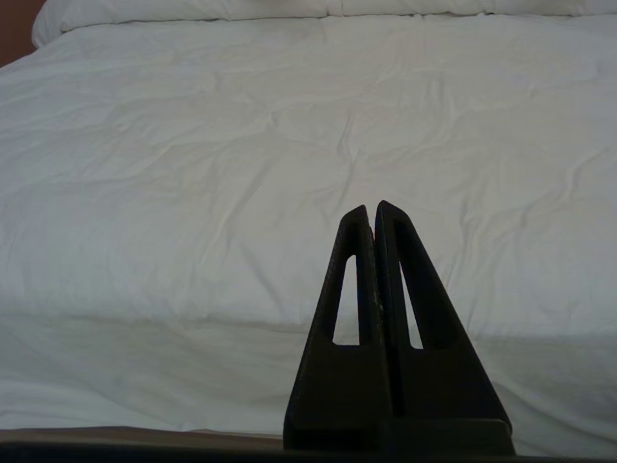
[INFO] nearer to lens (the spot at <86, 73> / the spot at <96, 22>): The spot at <86, 73>
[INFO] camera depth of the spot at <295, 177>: 56.9 cm
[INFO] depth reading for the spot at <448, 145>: 61.6 cm
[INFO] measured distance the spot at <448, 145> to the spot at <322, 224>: 26.0 cm
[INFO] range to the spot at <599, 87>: 73.2 cm
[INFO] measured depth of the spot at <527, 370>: 41.8 cm
